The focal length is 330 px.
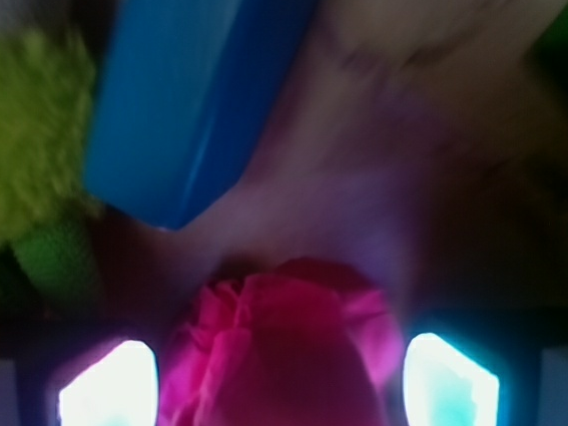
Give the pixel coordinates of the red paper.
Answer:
(279,331)

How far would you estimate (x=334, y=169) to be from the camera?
2.60 inches

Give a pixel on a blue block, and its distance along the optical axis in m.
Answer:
[180,89], 0.037 m

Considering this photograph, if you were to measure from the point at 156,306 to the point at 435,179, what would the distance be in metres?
0.067

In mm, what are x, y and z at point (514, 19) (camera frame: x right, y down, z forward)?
(40, -34, 56)

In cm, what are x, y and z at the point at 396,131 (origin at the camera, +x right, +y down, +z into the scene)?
(2.1, -1.5, 6.3)

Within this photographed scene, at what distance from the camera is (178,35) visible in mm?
36

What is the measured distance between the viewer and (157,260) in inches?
2.87

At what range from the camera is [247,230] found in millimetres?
70

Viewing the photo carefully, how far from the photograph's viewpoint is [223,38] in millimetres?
35

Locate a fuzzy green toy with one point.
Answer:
(14, 128)

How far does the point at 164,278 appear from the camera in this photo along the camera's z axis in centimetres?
7.4

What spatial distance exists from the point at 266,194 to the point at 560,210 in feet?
0.197

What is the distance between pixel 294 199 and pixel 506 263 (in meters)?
0.048

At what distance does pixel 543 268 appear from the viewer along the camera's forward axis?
7.0 cm

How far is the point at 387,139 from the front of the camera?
6.4 centimetres
